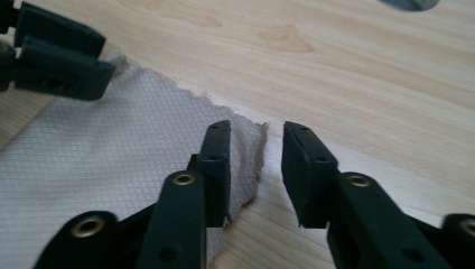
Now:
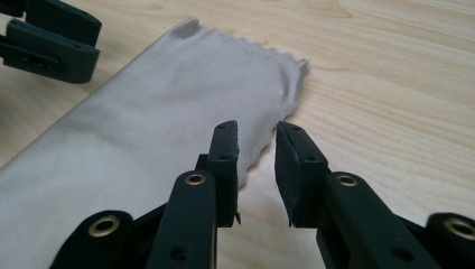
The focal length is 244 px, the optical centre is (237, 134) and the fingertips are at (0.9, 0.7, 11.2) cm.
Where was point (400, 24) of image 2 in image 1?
[370, 61]
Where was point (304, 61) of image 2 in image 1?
[258, 125]
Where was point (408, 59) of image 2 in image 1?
[382, 116]
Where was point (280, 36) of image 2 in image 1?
[224, 83]
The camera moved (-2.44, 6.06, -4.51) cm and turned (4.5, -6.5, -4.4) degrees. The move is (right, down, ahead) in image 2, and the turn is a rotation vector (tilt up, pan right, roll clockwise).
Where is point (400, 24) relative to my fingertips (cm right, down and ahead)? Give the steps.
In image 1: (370, 61)
Lens distortion: small
Corrected for the turn = (370, 61) rotated by (-4.5, 6.5, 4.4) degrees = (410, 89)
Shift in y = 89 − 24 = 65 px
Pixels from centre = 89 − 134 = -45 px
Depth = (focal length × move down − pixels from centre × move ahead) / shift = (244 × 6.06 − (-45) × (-4.51)) / 65 = (1478.64 − 202.95) / 65 = 1275.69 / 65 = 19.6 cm
Right of the camera ≈ 13.2 cm
Down from the camera ≈ -9.0 cm
Offset = (right, down, depth) − fingertips = (13.2, -9.0, 19.6) − (0.9, 0.7, 11.2) = (12.3, -9.7, 8.4) cm
Would closing now pinch that exact spot? no
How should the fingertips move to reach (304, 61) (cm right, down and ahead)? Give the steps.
In image 1: (258, 125)
Lens distortion: small
Corrected for the turn = (258, 125) rotated by (-4.5, 6.5, 4.4) degrees = (286, 147)
Shift in y = 147 − 61 = 86 px
Pixels from centre = 147 − 134 = 13 px
Depth = (focal length × move down − pixels from centre × move ahead) / shift = (244 × 6.06 − 13 × (-4.51)) / 86 = (1478.64 − (-58.63)) / 86 = 1537.27 / 86 = 17.9 cm
Right of the camera = (x − centre x) × depth / focal length = (304 − 237) × 17.9 / 244 = 4.9 cm
Down from the camera = (y − centre y) × depth / focal length = (61 − 134) × 17.9 / 244 = -5.4 cm
Offset = (right, down, depth) − fingertips = (4.9, -5.4, 17.9) − (0.9, 0.7, 11.2) = (4.0, -6.1, 6.7) cm
Would closing now pinch that exact spot? no
